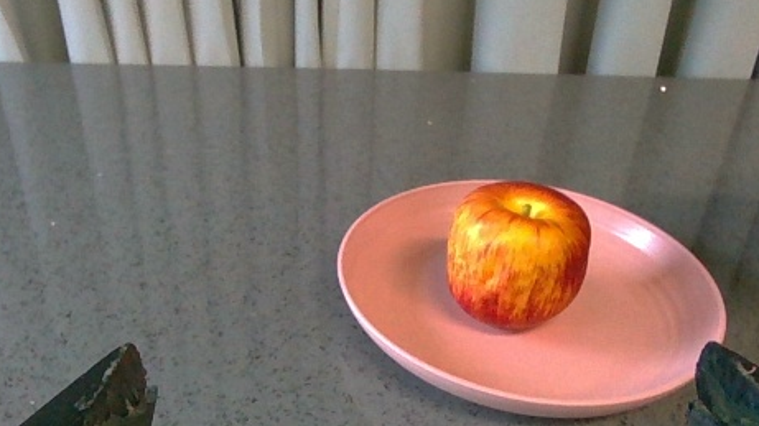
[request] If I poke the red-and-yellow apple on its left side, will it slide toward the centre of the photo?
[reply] no
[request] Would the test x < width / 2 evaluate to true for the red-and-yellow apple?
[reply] no
